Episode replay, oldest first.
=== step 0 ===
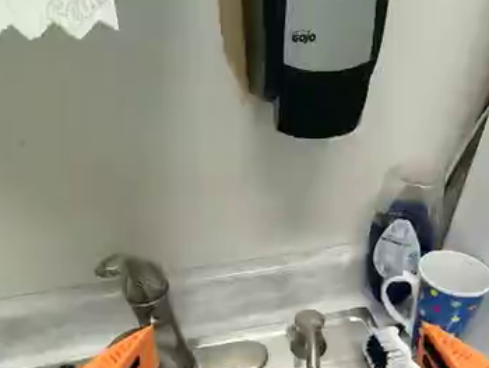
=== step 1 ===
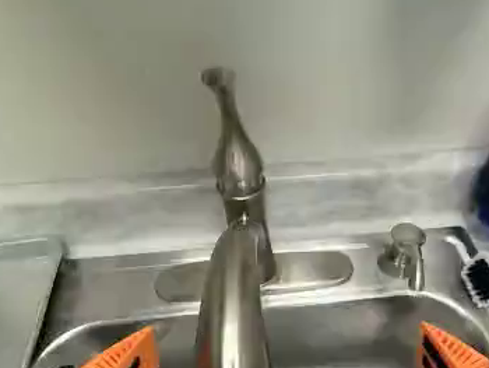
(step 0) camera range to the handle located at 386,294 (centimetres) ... 42.2
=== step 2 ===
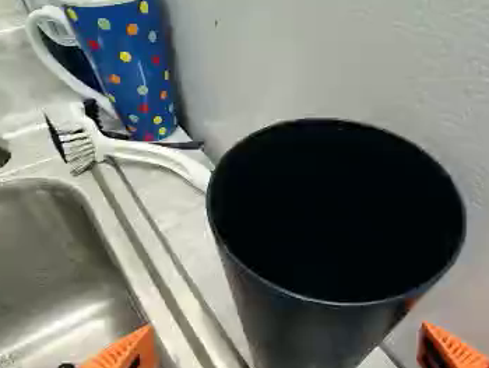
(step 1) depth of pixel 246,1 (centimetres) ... 33.7
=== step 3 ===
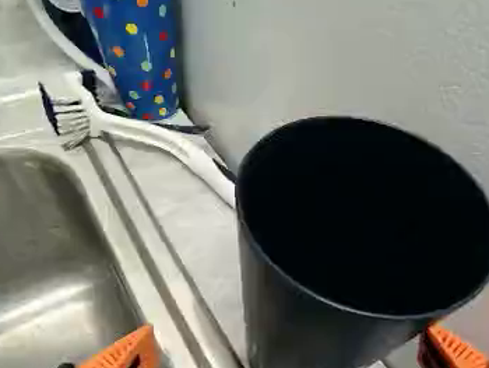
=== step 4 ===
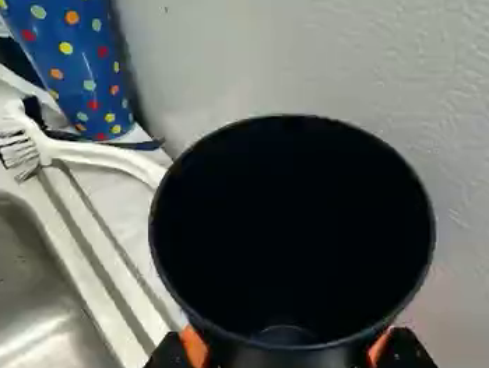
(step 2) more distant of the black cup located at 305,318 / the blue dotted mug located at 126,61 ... blue dotted mug
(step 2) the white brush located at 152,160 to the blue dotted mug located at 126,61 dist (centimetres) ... 9.2
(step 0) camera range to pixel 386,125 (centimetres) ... 44.1
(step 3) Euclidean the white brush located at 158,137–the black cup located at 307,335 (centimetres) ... 29.6
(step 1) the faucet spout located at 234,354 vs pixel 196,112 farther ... pixel 196,112
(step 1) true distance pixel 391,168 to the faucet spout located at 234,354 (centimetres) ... 35.2
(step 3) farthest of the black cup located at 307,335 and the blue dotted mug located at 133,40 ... blue dotted mug
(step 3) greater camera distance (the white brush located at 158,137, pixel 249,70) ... white brush located at 158,137
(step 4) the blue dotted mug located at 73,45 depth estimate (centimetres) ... 32.4
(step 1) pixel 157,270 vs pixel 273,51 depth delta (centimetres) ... 9.0
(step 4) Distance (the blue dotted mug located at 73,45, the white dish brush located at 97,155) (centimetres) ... 9.0
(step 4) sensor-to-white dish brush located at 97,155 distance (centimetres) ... 34.7
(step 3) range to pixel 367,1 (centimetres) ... 16.9
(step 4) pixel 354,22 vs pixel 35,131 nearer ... pixel 354,22
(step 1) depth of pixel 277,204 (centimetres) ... 46.0
